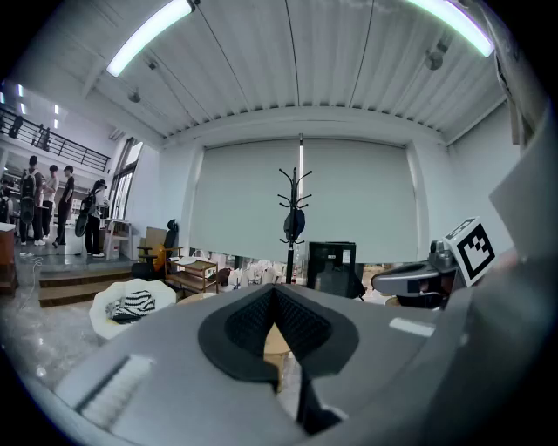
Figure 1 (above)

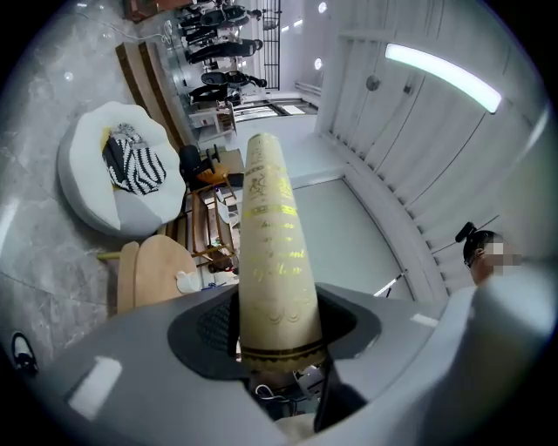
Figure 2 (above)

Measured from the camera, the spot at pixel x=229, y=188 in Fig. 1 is 1.92m away.
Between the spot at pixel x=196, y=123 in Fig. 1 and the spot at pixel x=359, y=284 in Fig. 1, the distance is 3.54m.
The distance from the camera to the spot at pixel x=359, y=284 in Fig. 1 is 1.27m.
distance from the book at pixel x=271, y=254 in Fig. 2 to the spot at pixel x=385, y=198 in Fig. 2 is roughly 2.12m
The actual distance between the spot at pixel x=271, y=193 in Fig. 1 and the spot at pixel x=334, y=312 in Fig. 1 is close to 1.77m.
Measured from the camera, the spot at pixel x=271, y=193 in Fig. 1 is 1.78m away.
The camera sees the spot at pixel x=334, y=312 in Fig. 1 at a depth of 0.06m.
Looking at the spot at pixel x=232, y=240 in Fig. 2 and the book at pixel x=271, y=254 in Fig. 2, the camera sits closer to the book at pixel x=271, y=254 in Fig. 2.
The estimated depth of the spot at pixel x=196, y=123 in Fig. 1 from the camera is 1.86m.
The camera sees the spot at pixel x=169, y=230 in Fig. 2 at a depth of 1.15m.
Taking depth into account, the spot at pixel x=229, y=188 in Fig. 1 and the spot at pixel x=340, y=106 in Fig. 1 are 2.09m apart.
